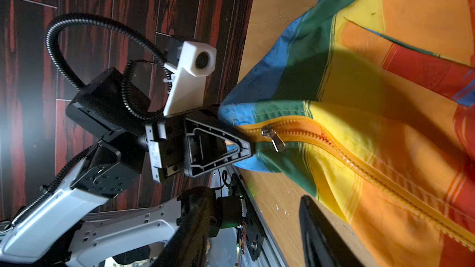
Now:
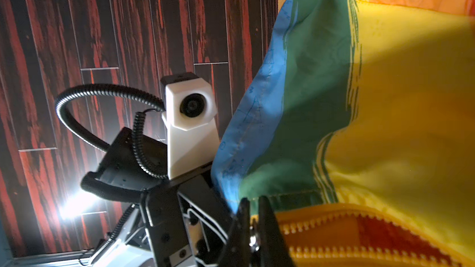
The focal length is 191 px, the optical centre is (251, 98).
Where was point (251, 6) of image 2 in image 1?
out of view
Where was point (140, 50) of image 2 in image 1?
out of view
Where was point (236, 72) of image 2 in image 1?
hidden
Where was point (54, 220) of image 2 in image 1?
out of view
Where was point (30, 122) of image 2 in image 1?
out of view
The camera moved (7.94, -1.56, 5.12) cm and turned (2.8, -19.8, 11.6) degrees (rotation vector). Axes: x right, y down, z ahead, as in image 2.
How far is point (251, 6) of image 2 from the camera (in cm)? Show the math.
In image 1: out of view, so can't triangulate
Depth ≈ 60.3 cm
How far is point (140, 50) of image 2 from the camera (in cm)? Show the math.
In image 1: out of view, so can't triangulate
Depth ≈ 59.0 cm
